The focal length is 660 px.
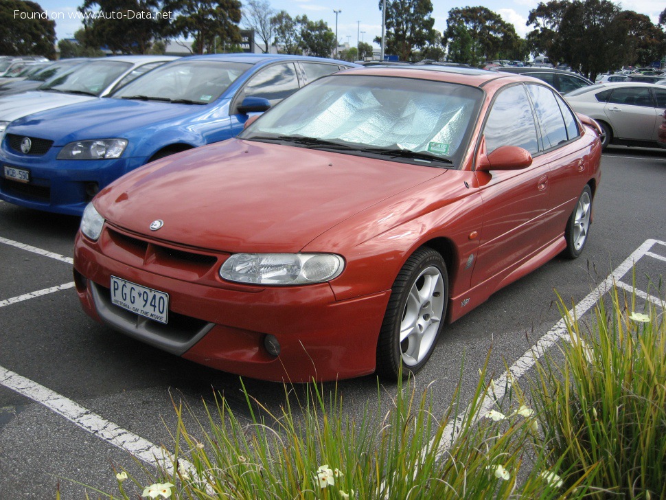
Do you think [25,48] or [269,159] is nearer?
[269,159]

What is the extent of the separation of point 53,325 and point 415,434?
107 inches

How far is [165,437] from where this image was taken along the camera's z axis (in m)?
2.66

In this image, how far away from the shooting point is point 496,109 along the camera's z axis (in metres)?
4.05

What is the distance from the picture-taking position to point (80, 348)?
3.43 m

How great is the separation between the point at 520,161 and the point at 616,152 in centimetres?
1131

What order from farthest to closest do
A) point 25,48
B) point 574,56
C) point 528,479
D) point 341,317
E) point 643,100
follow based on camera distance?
point 25,48, point 574,56, point 643,100, point 341,317, point 528,479

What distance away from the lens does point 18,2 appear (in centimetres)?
6047

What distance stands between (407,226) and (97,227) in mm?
1536

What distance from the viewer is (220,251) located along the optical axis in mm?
2783

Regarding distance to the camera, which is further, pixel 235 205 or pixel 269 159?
pixel 269 159

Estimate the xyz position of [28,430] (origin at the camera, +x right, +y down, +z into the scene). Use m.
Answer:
(-1.23, 0.73, 2.67)

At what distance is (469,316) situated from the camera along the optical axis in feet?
13.8

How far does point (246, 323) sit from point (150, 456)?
24.3 inches

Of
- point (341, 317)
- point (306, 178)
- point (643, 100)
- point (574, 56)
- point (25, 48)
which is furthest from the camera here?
point (25, 48)

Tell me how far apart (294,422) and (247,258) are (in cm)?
72

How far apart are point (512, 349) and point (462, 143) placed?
1197 mm

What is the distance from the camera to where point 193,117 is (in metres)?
5.86

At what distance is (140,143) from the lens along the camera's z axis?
545cm

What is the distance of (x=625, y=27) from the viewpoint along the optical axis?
3712 centimetres

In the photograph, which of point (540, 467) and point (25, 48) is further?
point (25, 48)

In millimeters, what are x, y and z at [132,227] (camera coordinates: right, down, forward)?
(-927, -103, 3066)

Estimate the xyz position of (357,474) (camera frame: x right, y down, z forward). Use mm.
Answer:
(58, 531, 1564)
